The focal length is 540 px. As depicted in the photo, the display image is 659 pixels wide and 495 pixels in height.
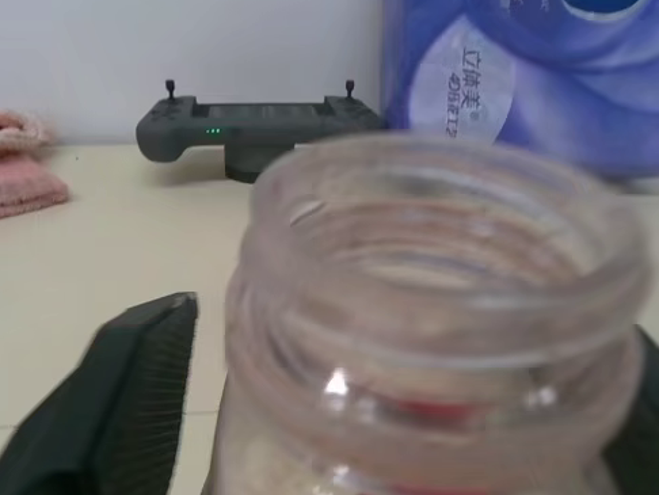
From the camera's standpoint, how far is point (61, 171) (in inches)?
18.54

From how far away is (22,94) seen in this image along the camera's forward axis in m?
0.504

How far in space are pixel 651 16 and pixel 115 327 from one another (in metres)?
0.492

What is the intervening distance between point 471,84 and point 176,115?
232mm

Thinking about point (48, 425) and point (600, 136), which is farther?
point (600, 136)

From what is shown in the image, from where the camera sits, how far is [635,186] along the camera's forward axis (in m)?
0.487

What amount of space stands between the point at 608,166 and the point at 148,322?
1.463 ft

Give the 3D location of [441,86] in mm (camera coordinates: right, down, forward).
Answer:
(86, -124, 417)

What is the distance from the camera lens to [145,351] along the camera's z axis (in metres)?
0.073

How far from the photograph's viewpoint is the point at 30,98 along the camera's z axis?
507 millimetres

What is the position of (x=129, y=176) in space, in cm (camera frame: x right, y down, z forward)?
(-17.5, -6.2, 46.5)

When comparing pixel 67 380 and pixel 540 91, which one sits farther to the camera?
pixel 540 91

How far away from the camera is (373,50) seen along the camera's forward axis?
532 mm

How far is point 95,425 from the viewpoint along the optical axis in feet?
0.199

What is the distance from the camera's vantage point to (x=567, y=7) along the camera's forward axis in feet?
1.385

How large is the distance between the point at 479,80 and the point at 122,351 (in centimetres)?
40.3

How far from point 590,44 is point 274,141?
259mm

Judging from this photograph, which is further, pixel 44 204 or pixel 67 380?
pixel 44 204

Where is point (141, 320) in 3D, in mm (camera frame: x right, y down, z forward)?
(-28, 11, 78)

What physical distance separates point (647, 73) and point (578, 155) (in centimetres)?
8.2

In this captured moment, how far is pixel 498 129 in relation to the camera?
1.392 feet
